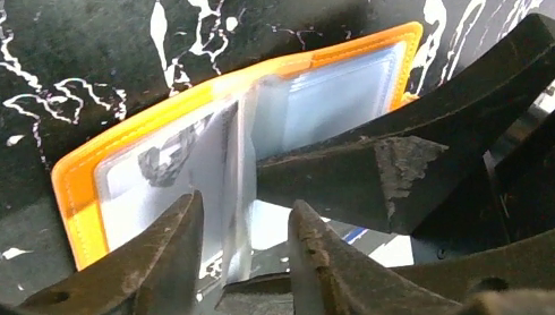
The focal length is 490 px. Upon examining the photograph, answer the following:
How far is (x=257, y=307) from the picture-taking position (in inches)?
5.96

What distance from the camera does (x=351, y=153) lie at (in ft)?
0.586

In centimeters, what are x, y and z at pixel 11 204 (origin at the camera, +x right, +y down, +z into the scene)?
(-7.6, 1.3, 13.5)

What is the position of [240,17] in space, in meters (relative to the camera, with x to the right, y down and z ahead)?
(-0.012, -0.045, 0.155)

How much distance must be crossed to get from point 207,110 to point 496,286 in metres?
0.099

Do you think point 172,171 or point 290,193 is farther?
point 290,193

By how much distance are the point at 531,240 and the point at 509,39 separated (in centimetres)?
7.5

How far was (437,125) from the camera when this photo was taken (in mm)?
169

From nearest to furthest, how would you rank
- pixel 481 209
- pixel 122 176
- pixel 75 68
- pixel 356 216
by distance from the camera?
pixel 75 68 < pixel 122 176 < pixel 481 209 < pixel 356 216

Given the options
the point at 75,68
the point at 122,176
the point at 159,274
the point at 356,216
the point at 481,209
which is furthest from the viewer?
the point at 356,216

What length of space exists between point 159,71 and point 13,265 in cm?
7.7

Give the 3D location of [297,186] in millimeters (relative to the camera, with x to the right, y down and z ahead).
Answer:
(7, 11, 192)

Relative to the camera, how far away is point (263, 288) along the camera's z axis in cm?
14.8

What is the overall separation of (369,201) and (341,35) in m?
0.067

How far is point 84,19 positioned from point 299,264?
79 mm

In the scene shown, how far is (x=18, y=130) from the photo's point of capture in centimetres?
12.3

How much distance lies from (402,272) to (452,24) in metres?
0.175

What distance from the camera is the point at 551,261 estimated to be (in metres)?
0.117

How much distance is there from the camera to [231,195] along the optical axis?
195 mm

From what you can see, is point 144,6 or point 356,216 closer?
point 144,6

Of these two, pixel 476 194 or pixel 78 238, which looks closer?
pixel 78 238

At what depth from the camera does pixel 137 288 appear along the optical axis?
0.076 meters

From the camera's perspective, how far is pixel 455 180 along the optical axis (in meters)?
0.187
